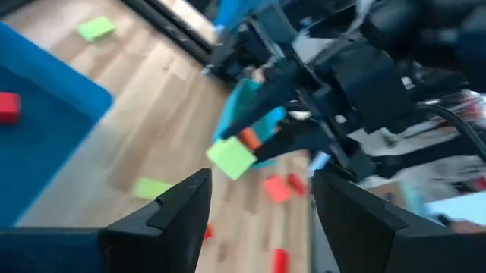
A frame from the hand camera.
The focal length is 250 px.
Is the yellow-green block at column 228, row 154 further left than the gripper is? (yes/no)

yes

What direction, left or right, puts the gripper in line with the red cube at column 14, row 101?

left

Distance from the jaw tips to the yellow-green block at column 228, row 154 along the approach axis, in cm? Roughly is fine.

roughly 7 cm

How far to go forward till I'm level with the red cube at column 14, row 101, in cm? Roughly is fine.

roughly 20 cm

